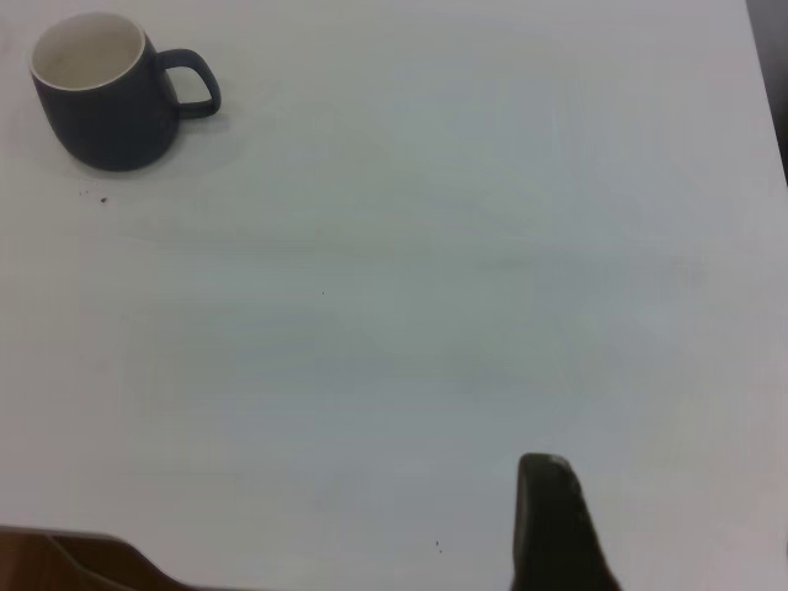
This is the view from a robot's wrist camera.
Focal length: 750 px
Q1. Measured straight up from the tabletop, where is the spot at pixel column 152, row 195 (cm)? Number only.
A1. 0

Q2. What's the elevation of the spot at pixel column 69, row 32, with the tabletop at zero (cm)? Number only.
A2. 8

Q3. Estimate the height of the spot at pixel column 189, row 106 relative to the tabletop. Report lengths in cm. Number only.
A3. 2

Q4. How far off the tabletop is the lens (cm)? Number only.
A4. 46

